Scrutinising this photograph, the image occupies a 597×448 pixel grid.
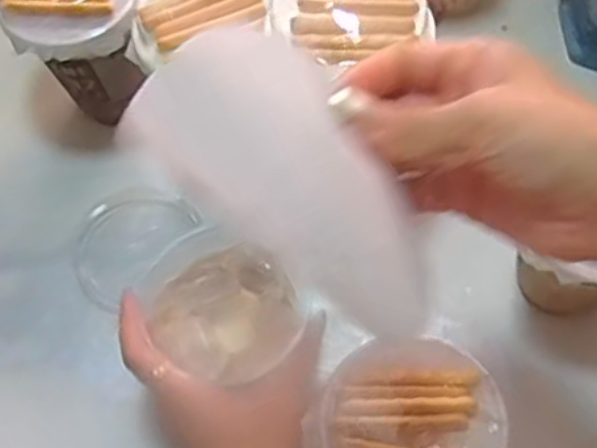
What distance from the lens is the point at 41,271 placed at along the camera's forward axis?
1.818 ft

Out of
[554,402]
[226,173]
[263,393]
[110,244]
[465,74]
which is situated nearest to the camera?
[226,173]

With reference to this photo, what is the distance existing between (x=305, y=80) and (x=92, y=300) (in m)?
0.312

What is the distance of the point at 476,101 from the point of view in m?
0.281

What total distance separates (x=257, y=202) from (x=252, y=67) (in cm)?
4.4

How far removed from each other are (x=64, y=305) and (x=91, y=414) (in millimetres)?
76

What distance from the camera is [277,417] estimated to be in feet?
1.357

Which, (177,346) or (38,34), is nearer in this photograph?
(177,346)

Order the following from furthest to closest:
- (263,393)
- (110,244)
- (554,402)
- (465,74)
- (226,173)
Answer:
1. (110,244)
2. (554,402)
3. (263,393)
4. (465,74)
5. (226,173)

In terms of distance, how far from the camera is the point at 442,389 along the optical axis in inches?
15.80

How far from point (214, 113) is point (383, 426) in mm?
202

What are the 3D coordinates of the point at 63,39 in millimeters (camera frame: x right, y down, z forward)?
(-141, -110, 490)

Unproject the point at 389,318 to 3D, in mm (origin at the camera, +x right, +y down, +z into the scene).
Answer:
(32, 34, 286)

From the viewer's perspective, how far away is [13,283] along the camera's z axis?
0.553 meters

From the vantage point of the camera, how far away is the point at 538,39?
0.610 meters

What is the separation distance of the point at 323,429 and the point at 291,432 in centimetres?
2.3

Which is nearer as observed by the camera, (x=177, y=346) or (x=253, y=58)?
(x=253, y=58)

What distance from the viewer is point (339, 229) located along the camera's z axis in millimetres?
279

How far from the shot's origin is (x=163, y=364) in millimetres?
419

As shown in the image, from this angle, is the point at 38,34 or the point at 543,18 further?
the point at 543,18

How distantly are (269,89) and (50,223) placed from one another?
0.338 m

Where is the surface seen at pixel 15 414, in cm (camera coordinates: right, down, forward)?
(-18.0, 12.1, 51.7)

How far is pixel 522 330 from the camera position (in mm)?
512
